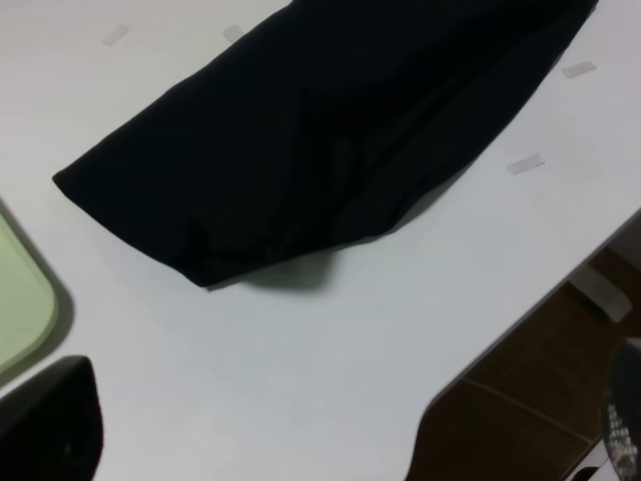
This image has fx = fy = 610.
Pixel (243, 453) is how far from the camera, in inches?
14.0 inches

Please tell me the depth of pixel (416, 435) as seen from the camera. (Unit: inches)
14.2 inches

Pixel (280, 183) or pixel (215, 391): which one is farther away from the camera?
pixel (280, 183)

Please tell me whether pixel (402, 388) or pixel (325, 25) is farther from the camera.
pixel (325, 25)

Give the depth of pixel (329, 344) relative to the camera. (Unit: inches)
15.3 inches

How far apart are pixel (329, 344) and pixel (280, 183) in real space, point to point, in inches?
4.9 inches

